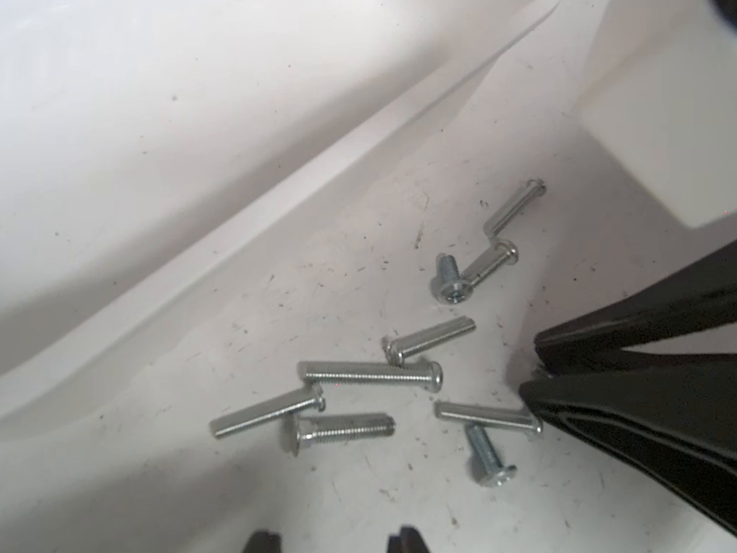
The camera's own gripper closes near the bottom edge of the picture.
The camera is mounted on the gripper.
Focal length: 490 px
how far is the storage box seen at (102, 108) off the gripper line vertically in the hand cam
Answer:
5.8 cm up.
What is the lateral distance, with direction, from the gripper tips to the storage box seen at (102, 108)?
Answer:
8.4 cm to the left.
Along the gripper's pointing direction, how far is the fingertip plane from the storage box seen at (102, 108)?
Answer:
11.7 cm.
